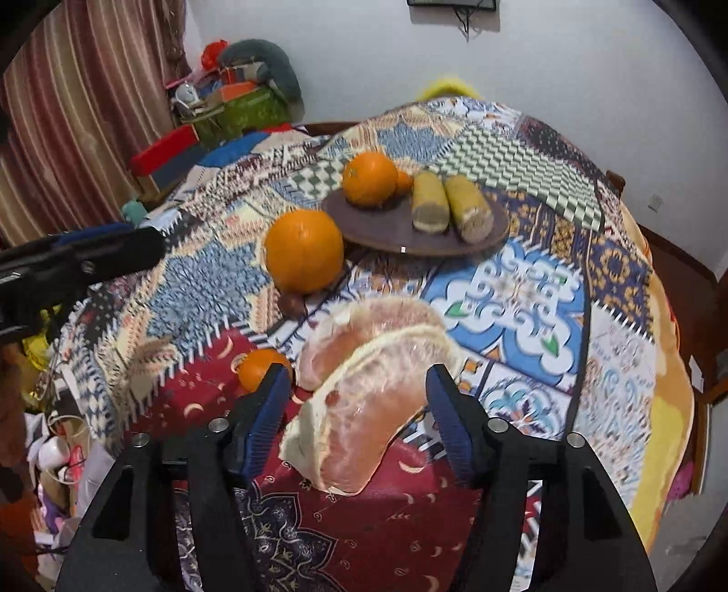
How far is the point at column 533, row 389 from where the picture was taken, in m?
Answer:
About 0.148 meters
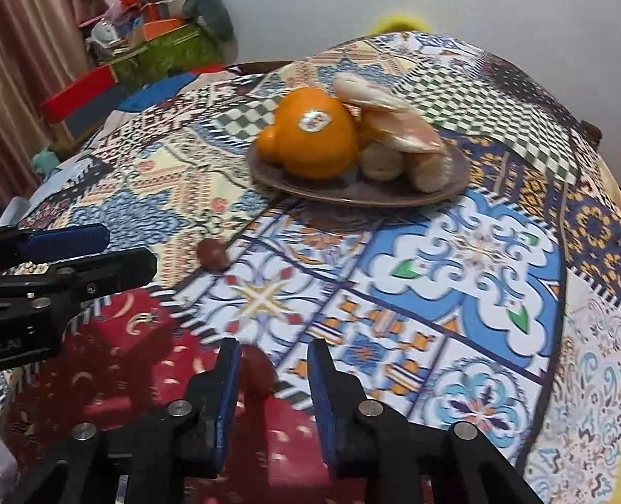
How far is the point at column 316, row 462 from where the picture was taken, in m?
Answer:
About 0.112 meters
